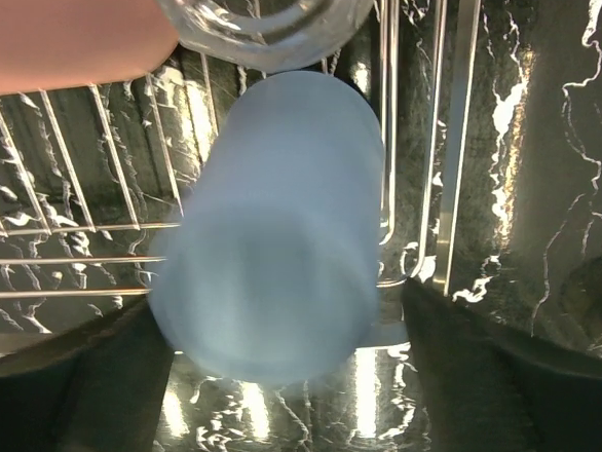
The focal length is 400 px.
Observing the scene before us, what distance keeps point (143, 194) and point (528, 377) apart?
9.70 inches

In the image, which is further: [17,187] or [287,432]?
[287,432]

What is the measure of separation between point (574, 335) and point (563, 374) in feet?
0.953

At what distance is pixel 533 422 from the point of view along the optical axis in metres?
0.067

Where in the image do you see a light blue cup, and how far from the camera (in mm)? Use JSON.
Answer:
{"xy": [273, 263], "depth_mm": 95}

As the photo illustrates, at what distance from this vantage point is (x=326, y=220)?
94mm

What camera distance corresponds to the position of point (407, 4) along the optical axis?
8.17 inches

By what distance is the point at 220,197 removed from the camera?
0.095m

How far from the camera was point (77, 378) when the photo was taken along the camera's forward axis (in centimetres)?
7.7

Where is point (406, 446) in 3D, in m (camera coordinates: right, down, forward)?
(0.097, 0.203, 0.364)

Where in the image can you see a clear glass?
[261, 20]

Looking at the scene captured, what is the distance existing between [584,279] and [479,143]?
0.129 m

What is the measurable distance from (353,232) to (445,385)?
49mm

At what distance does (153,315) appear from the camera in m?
0.114

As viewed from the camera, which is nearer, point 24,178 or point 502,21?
point 502,21

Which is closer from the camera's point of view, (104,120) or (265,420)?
(104,120)

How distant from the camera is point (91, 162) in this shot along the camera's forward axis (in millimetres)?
256

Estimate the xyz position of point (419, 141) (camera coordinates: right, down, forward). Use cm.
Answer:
(7.0, -5.0, 23.9)

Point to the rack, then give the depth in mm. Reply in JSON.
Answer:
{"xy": [448, 139], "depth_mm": 237}

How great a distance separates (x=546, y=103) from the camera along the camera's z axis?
0.225 metres
